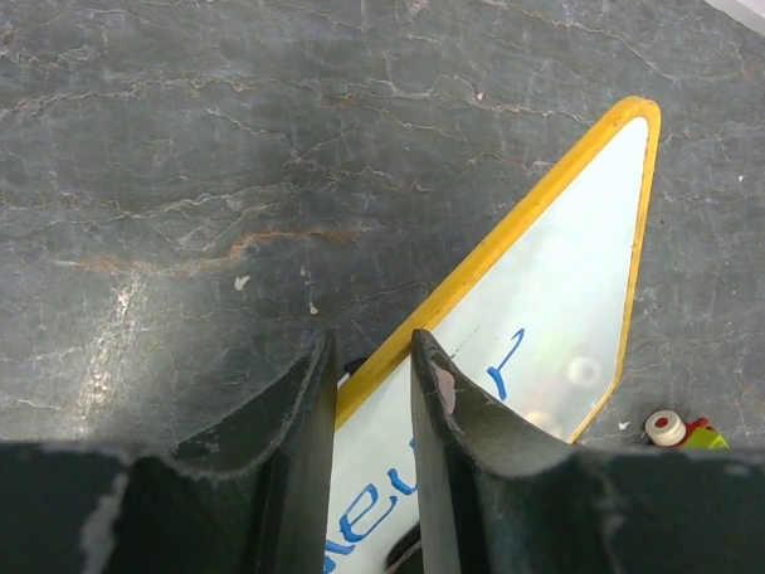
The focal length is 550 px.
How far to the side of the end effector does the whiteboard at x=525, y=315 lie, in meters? Right: 0.055 m.
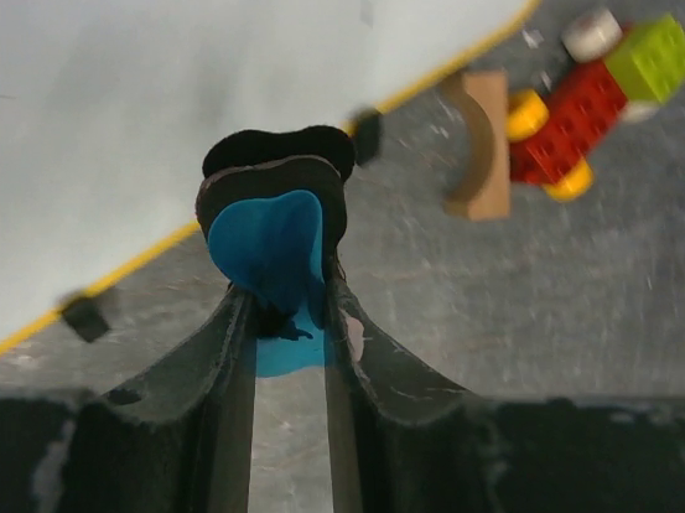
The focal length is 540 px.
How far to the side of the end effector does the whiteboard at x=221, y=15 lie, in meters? Left: 0.025 m.
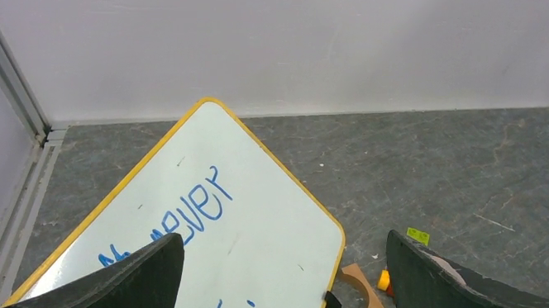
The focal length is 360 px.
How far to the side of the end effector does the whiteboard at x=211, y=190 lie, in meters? Left: 0.080 m.
